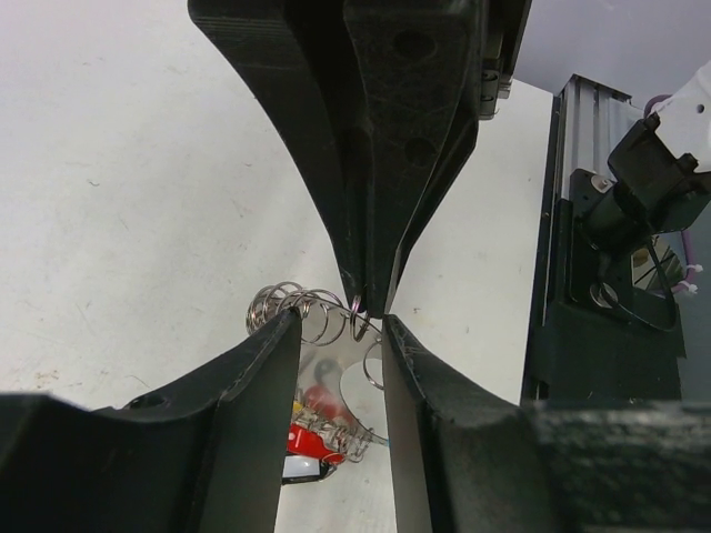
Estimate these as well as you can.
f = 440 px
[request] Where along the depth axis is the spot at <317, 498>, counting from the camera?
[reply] Depth: 302 millimetres.
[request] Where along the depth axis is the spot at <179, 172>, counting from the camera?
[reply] Depth: 424 millimetres.
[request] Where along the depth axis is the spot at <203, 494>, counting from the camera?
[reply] Depth: 64 millimetres.
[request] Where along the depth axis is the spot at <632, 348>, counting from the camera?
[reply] Depth: 418 millimetres.
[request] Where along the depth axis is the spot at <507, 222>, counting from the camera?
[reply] Depth: 473 millimetres.
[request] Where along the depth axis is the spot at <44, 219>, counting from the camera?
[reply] Depth: 372 millimetres.
